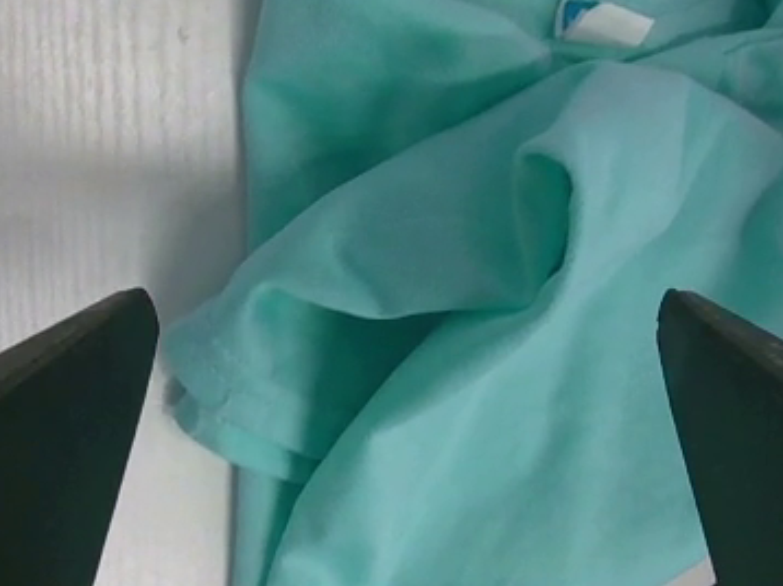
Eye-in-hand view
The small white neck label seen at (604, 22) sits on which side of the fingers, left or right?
right
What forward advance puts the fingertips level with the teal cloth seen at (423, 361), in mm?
17 mm
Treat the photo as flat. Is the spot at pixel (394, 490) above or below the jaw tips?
below
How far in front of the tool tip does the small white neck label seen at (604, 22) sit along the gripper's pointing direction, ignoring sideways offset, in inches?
4.7 in
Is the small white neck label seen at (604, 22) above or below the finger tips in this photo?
above
